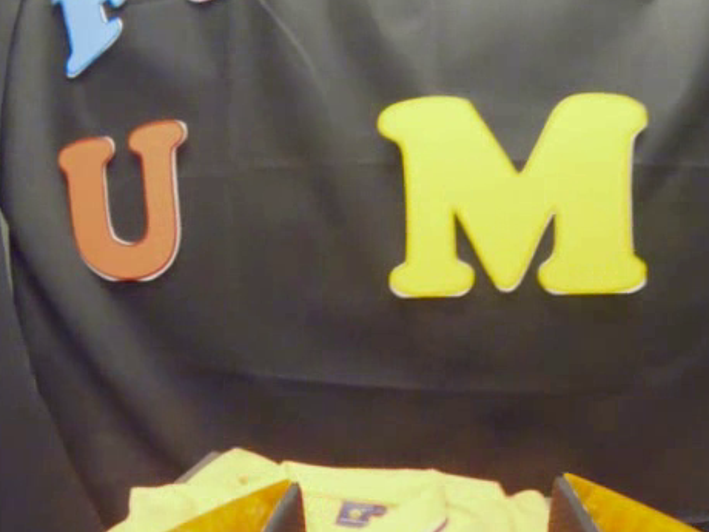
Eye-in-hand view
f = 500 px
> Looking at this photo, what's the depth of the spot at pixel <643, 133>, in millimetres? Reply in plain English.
From the lens, the spot at pixel <643, 133> is about 560 millimetres away.
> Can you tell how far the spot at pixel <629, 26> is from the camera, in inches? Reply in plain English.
The spot at pixel <629, 26> has a depth from the camera of 21 inches.
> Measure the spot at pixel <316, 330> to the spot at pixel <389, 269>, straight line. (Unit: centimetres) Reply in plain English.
The straight-line distance between the spot at pixel <316, 330> and the spot at pixel <389, 269> is 16 centimetres.
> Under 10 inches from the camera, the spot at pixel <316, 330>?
nope
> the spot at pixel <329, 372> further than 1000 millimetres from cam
nope
